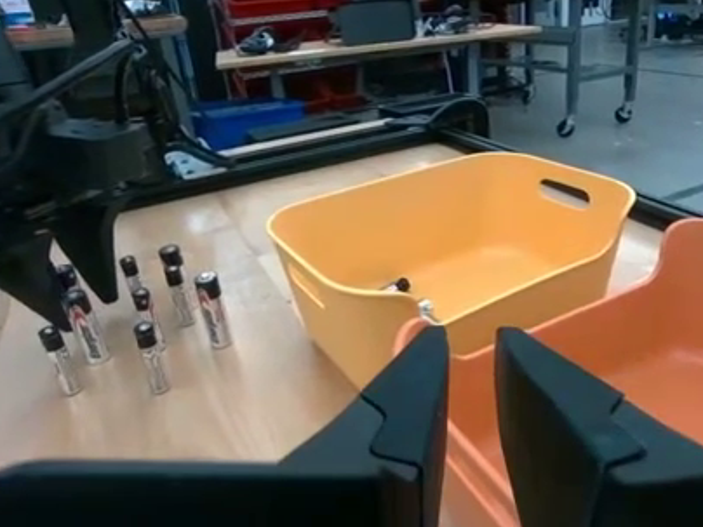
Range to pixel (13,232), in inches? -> ~13.8 in
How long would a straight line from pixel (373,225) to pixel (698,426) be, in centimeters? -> ~23.2 cm
